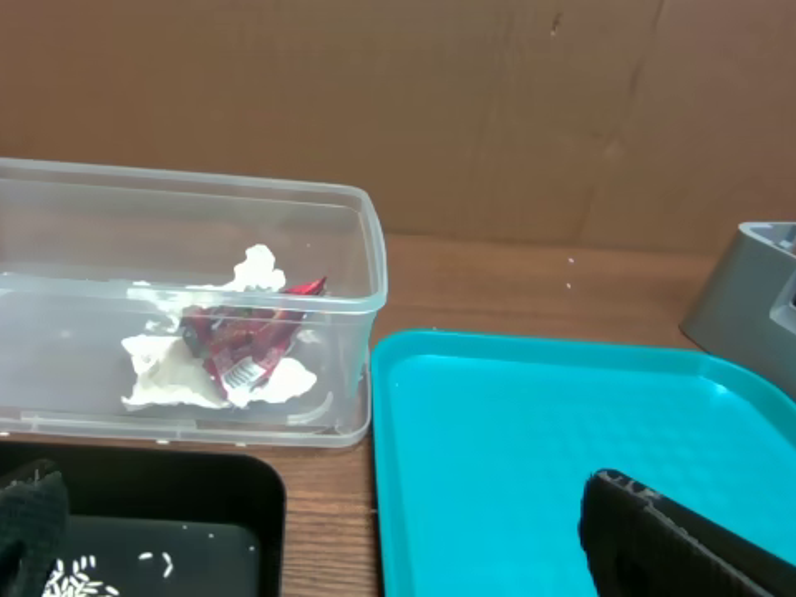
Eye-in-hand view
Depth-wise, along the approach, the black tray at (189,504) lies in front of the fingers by 125 mm.
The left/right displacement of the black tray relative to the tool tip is 68 mm left.
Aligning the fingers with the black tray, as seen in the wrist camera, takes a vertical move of 138 mm down.
